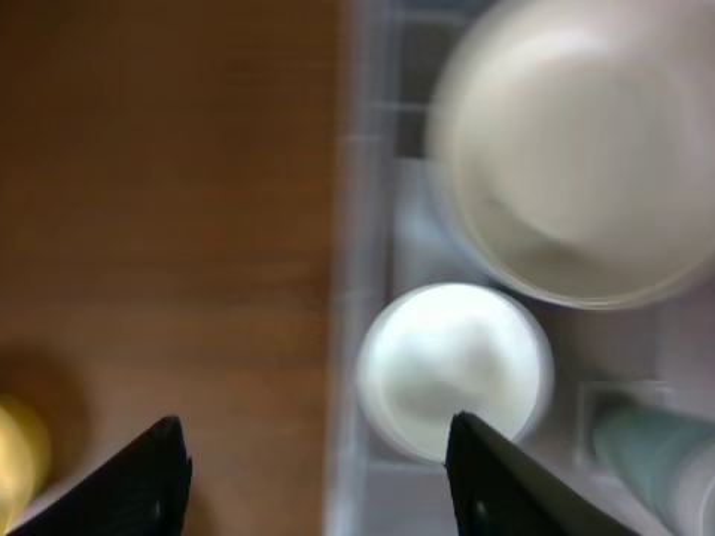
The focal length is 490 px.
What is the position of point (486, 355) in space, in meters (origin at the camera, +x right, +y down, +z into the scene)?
(0.098, 0.067, 0.380)

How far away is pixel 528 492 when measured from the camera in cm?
6.5

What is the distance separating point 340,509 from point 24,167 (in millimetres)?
377

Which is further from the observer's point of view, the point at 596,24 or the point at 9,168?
the point at 9,168

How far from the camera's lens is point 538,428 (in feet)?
1.27

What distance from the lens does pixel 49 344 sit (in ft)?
1.22

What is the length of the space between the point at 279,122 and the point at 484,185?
0.17 m

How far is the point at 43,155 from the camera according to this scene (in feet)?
1.24

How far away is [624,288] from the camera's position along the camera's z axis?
0.34 m

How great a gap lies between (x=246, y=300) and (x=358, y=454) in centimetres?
15.1

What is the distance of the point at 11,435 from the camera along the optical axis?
13.72 inches

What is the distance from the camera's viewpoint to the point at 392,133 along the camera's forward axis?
0.39 m

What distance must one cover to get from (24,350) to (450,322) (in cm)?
34.3

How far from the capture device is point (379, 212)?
0.39 meters

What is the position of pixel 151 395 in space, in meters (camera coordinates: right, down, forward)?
(-0.166, 0.102, 0.376)

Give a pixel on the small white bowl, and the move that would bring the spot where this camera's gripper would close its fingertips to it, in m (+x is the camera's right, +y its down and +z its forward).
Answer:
[456, 365], offset (0.084, 0.042, 0.288)

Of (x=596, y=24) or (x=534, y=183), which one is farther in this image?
(x=534, y=183)

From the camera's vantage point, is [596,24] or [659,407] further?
[659,407]
